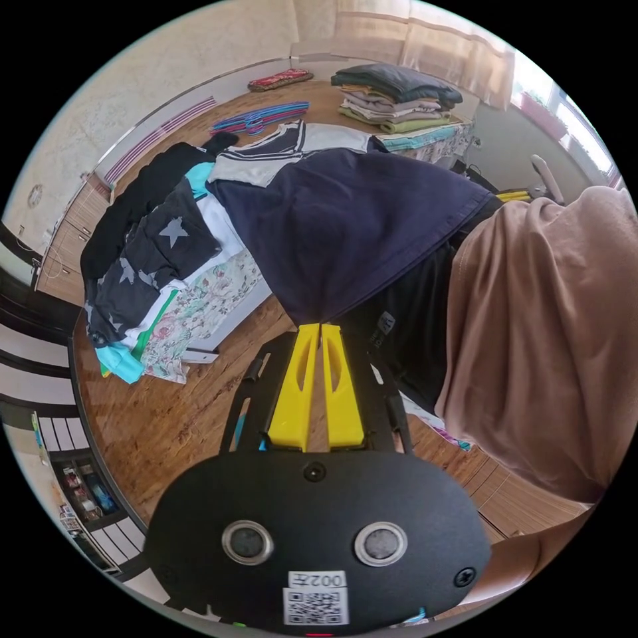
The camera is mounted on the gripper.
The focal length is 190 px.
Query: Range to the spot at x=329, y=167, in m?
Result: Its depth is about 0.396 m.
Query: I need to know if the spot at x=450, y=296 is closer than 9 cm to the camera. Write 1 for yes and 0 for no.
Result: 0
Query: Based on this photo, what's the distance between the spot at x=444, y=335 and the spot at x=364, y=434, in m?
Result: My estimate is 0.189 m.
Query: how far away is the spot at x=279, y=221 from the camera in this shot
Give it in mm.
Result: 348 mm.
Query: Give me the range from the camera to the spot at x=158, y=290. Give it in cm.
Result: The camera is 36.5 cm from the spot at x=158, y=290.
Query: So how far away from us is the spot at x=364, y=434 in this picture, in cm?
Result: The depth is 6.1 cm.
